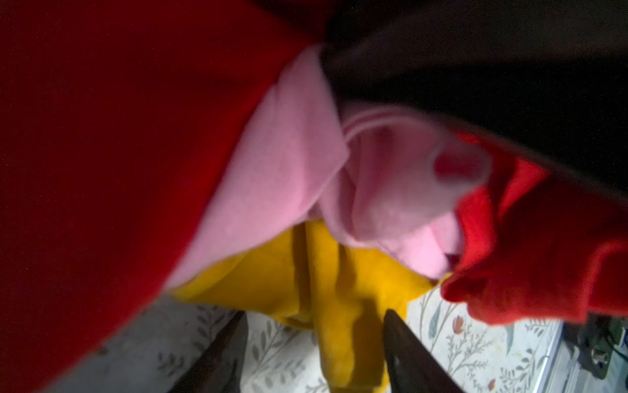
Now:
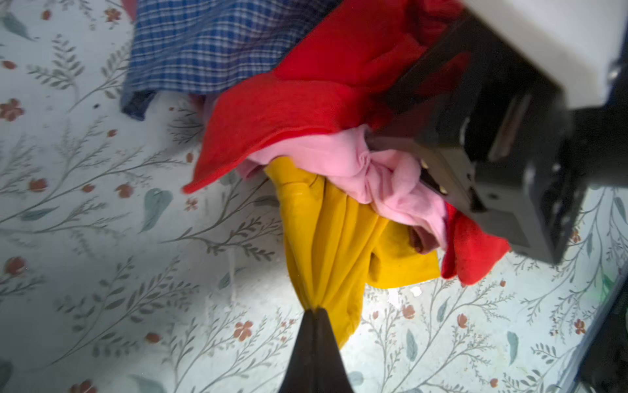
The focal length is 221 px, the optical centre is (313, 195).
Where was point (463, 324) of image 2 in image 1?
[459, 328]
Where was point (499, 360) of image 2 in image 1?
[497, 353]
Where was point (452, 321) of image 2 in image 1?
[447, 330]
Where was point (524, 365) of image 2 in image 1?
[519, 349]
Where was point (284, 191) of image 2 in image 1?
moved
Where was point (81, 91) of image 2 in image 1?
out of view
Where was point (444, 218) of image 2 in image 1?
moved
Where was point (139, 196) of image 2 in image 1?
out of view
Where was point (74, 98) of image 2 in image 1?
out of view
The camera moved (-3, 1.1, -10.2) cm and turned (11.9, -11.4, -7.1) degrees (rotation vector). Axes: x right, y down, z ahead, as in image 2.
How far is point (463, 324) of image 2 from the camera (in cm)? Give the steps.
Match in image 1: (459, 328)
Lens distortion: small, but non-square pixels can throw off triangulation
Depth by eye ≈ 20.9 cm
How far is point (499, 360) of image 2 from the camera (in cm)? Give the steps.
Match in image 1: (497, 353)
Lens distortion: small, but non-square pixels can throw off triangulation
Depth by eye ≈ 21.0 cm
